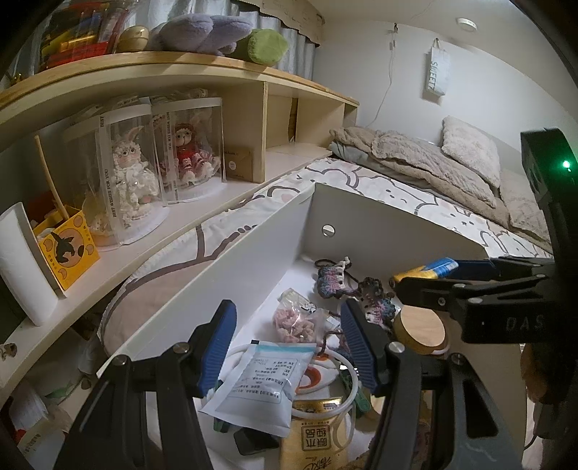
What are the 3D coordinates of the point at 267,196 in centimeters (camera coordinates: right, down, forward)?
(-4.2, -11.2, 47.8)

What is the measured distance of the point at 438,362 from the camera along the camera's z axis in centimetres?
6.4

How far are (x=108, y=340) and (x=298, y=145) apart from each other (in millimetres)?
1029

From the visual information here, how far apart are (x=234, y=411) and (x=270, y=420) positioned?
0.03 metres

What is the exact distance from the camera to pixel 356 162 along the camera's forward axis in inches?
34.67

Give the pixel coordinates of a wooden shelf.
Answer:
(180, 68)

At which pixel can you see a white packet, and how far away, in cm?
(263, 387), 13.7 cm

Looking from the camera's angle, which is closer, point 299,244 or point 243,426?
point 243,426

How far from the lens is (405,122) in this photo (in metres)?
1.04

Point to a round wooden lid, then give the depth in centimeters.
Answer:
(421, 327), 20.3 centimeters

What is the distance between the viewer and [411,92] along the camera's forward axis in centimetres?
90.9

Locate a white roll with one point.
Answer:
(21, 260)

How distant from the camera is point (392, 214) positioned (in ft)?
0.86

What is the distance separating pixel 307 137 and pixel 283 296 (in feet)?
3.33

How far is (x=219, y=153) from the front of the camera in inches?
18.23

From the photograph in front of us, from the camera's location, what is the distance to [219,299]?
16.1 cm

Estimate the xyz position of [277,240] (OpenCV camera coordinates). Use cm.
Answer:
(-0.9, -0.8, 23.5)

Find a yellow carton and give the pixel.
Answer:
[68, 249]

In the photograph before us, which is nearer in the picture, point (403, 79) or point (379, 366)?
point (379, 366)

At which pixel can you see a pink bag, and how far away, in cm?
(292,321), 21.4 cm

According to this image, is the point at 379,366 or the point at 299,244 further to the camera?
the point at 299,244

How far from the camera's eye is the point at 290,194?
0.51 meters

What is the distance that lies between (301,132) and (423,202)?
708 mm
